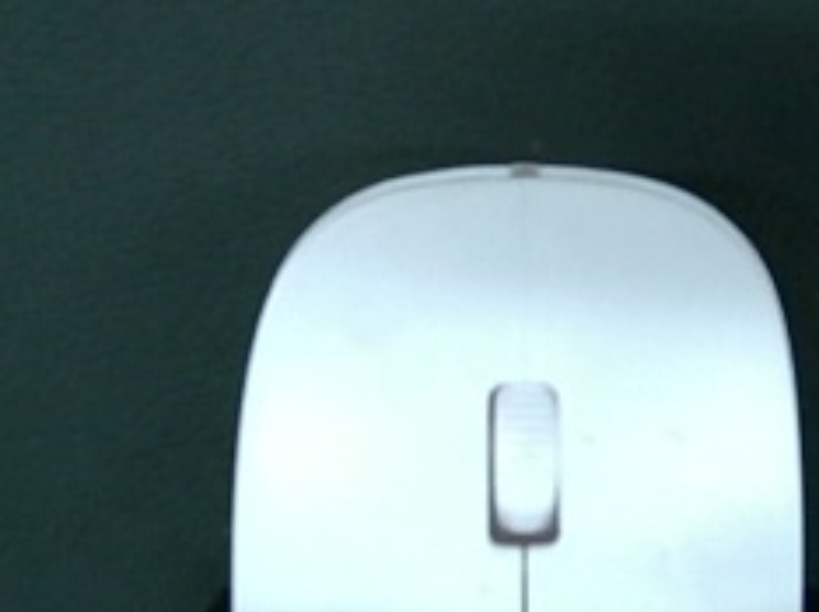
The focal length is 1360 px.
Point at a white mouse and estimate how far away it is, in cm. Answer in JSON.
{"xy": [516, 484], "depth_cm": 12.8}
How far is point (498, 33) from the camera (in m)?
0.156
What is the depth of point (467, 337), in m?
0.128
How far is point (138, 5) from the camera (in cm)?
15.9
